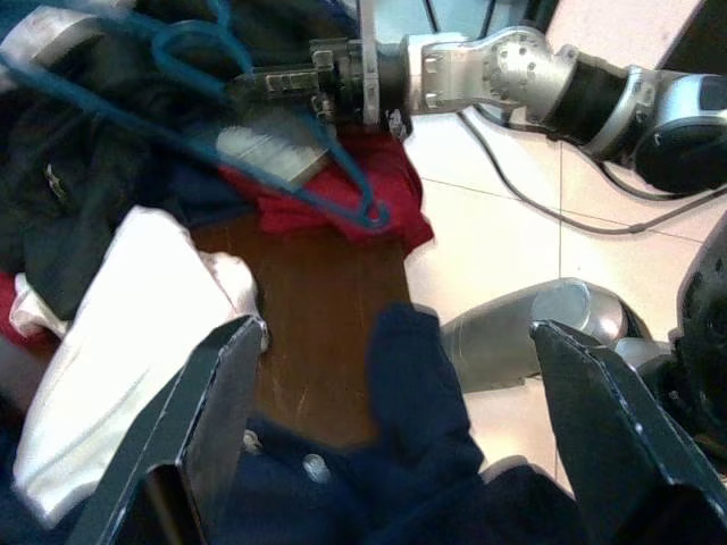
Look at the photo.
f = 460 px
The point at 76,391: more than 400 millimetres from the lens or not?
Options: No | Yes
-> No
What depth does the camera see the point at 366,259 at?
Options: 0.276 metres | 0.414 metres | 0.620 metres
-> 0.414 metres
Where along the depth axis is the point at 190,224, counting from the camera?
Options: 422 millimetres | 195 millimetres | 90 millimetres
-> 422 millimetres
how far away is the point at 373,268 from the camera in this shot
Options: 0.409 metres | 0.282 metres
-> 0.409 metres
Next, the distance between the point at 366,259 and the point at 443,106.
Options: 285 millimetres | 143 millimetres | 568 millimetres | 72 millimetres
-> 143 millimetres
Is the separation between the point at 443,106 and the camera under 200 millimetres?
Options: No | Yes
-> No
